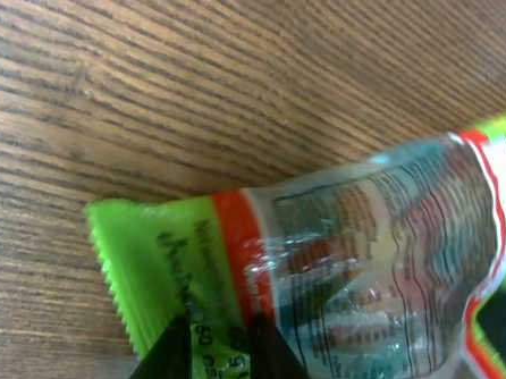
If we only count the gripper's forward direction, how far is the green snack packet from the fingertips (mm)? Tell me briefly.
Something like 17 millimeters.

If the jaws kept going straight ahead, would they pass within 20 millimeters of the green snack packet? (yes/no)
No

